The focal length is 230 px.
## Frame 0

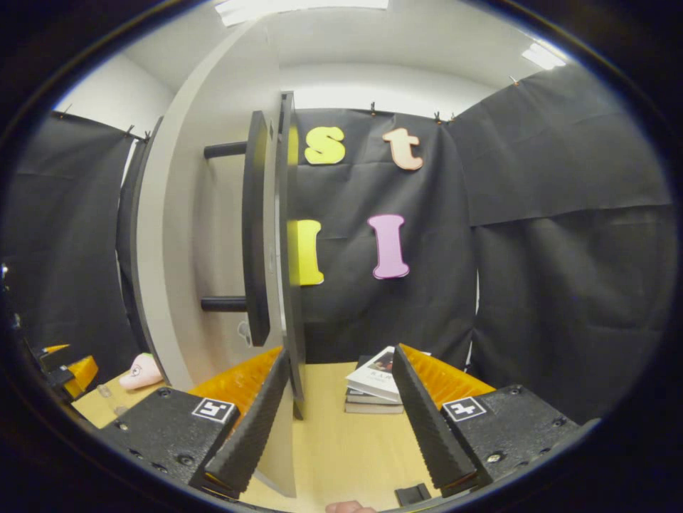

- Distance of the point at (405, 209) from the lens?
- 104.6 cm
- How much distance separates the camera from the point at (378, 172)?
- 105.5 cm
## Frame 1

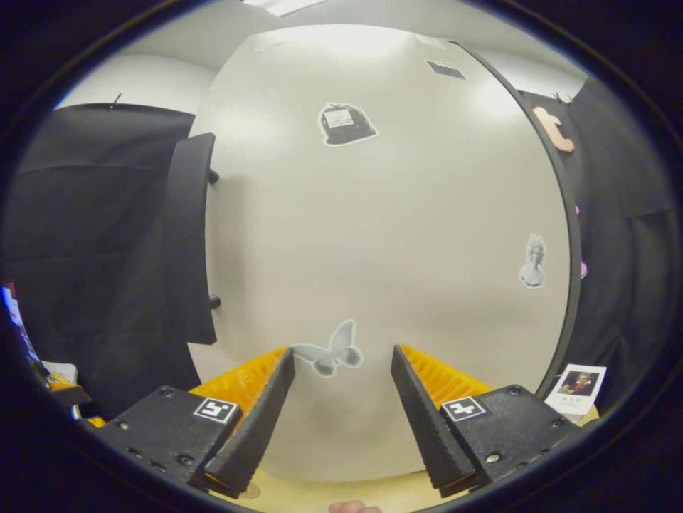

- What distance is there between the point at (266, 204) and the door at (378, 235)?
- 8.6 cm
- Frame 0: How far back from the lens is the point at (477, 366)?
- 89.9 cm
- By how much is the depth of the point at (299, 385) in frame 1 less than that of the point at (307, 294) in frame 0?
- 90.7 cm
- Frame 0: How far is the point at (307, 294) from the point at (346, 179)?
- 66.0 cm
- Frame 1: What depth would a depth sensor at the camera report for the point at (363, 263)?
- 15.6 cm
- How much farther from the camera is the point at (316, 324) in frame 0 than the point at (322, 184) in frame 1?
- 90.1 cm
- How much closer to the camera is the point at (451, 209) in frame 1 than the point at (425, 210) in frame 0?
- 88.7 cm
